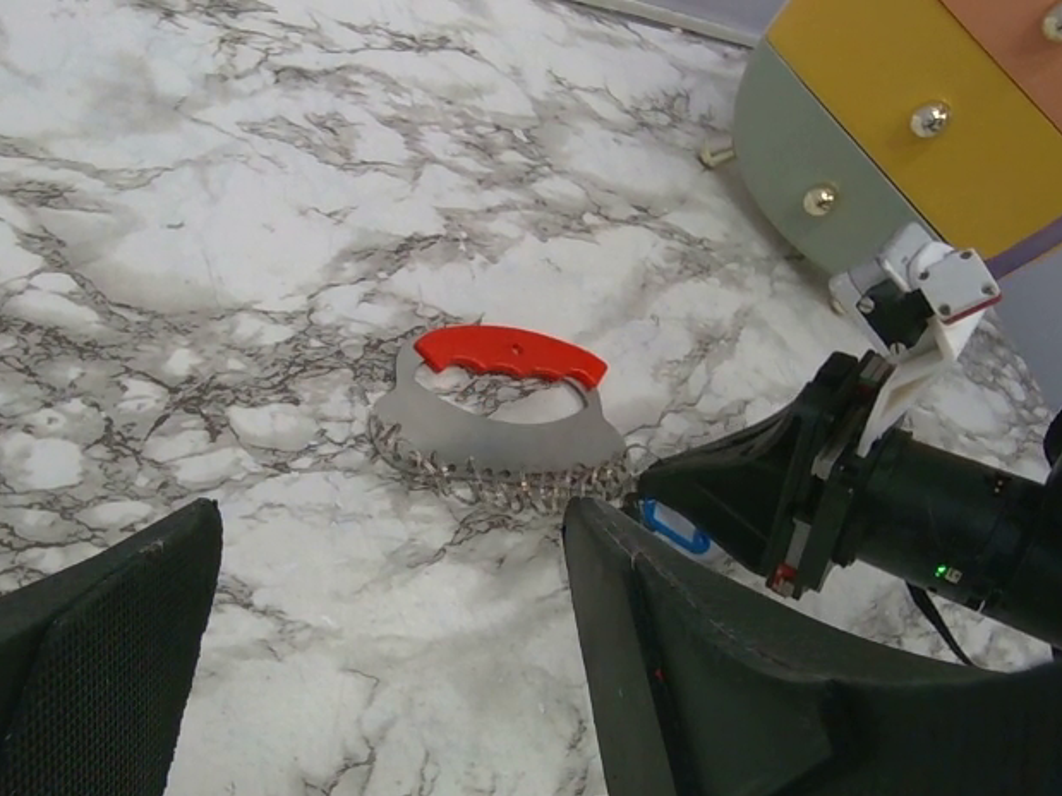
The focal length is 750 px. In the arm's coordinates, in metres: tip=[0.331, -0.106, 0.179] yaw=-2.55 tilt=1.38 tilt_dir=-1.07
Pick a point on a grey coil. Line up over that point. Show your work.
Grey coil: at (515, 493)
Where the gripper would land: (219, 655)
Offset right in the picture ~ 0.134 m
Offset up in the picture ~ 0.088 m
Picture right, in the arm's axes = (cos(yaw), sin(yaw)) = (cos(-2.55), sin(-2.55)) = (-0.830, -0.558)
Picture up, in the arm's axes = (-sin(yaw), cos(yaw)) = (0.558, -0.830)
Move = offset right * picture right + offset up * picture up = 0.134 * (-0.830, -0.558) + 0.088 * (0.558, -0.830) = (-0.062, -0.148) m
Target = tip + move = (0.331, -0.106) + (-0.062, -0.148) = (0.269, -0.254) m
Distance to move = sqrt((-0.062)**2 + (-0.148)**2) = 0.160 m
Lined up before the move (within 0.02 m)? 0.160 >= 0.02, so no
